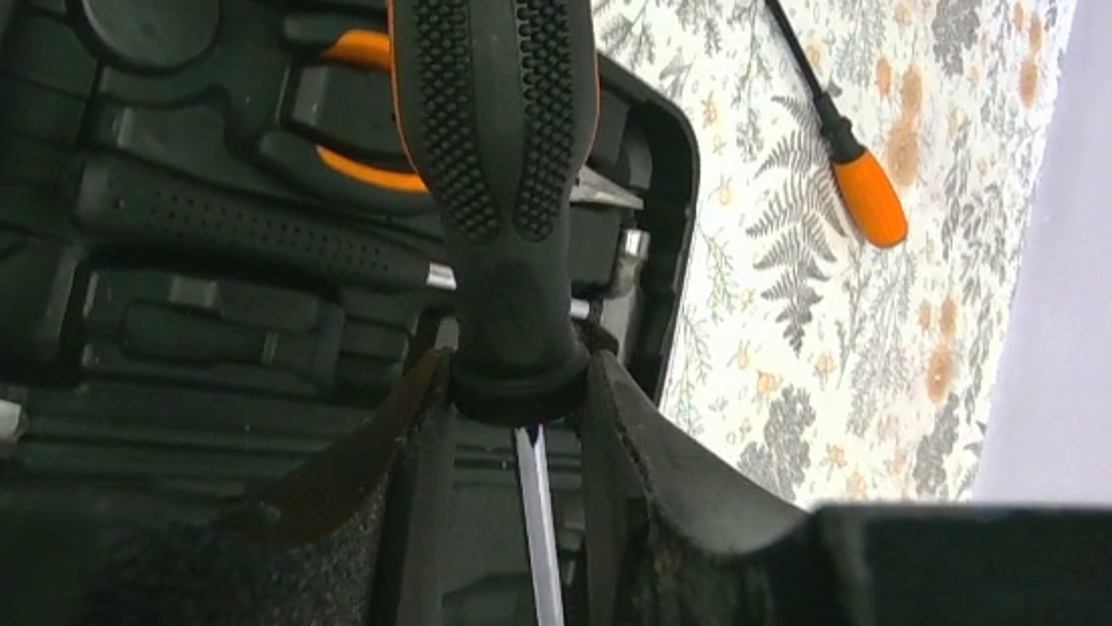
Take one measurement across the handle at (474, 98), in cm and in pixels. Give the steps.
Actual size: about 2.9 cm
Opposite edges: (395, 104), (596, 91)
Size in the image = sqrt((596 - 395)^2 + (104 - 91)^2) = 201 px
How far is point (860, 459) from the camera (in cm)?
50.4
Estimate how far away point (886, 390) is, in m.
0.519
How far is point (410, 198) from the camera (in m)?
0.251
